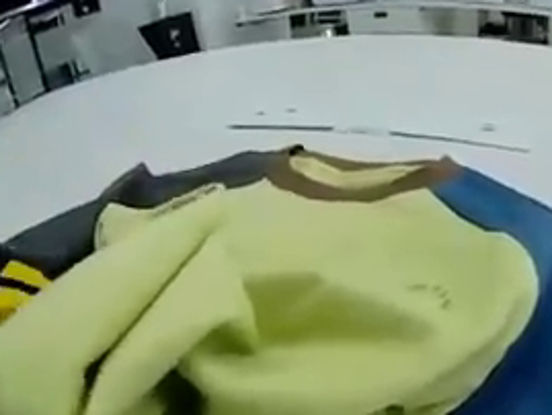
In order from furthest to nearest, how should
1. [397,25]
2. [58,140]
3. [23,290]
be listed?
[397,25]
[58,140]
[23,290]

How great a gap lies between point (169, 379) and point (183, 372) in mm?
13

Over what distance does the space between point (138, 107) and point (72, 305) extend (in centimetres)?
64.9

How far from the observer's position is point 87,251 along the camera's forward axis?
0.280 metres

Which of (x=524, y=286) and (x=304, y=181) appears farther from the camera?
(x=304, y=181)

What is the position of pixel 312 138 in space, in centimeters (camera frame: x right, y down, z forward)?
(3.2, -6.2, 38.2)

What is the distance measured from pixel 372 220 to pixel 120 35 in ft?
11.075

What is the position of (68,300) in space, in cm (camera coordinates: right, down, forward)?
(-6.1, 2.4, 11.3)

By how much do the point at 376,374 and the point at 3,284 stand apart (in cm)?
17.5

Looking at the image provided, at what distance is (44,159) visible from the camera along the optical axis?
58.6 cm

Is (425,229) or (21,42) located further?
(21,42)

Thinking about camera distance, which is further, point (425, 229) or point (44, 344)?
point (425, 229)

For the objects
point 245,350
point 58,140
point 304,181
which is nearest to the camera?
point 245,350

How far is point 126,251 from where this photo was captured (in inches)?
5.04

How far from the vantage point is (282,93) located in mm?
552

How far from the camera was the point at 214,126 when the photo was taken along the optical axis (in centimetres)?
48.0

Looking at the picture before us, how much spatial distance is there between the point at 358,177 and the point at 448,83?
29.2 centimetres

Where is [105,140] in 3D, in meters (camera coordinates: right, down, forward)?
(-0.232, -0.099, 0.557)

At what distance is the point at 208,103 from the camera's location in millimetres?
591

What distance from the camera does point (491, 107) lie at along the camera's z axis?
392mm

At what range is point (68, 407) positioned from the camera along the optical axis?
9.7 cm

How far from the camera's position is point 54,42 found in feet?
17.417
